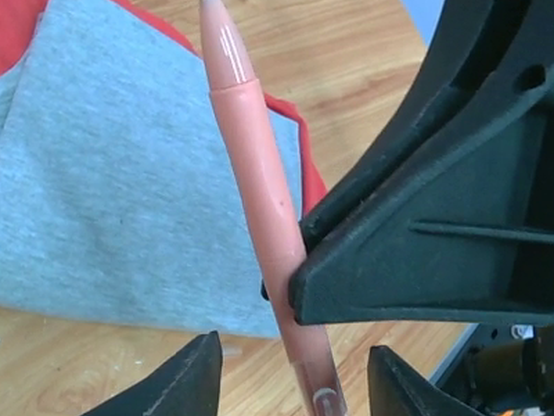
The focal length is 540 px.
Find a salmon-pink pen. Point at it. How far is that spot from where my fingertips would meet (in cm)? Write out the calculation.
Where the fingertips would meet: at (292, 351), depth ~ 14.9 cm
Salmon-pink pen: at (236, 90), depth ~ 10.5 cm
Ahead = object depth - fingertip depth = 10.5 - 14.9 = -4.4 cm
Right of the fingertips ~ -1.1 cm
Down from the fingertips ~ -5.6 cm
Total distance = sqrt(ahead**2 + right**2 + down**2) = sqrt((-4.4)**2 + (-1.1)**2 + (-5.6)**2) = 7.2 cm
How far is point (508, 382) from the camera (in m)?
0.472
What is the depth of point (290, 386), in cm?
38.5
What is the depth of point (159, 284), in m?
0.308
